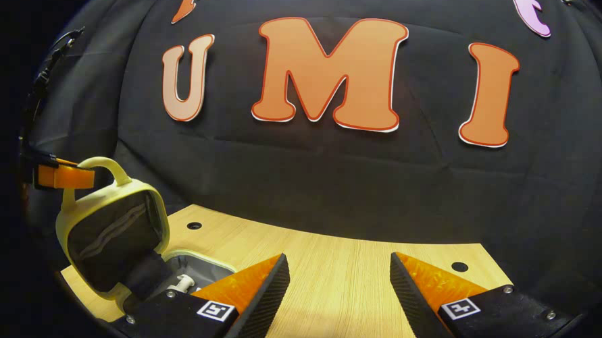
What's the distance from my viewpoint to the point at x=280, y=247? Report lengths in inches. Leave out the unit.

21.0

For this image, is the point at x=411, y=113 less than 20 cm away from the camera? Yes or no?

No.

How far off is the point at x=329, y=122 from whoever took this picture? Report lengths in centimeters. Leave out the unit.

46.6

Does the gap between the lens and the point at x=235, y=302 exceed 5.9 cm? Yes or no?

Yes.

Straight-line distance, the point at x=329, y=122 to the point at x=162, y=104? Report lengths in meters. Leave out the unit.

0.535

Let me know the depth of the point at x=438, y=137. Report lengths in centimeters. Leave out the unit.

40.4

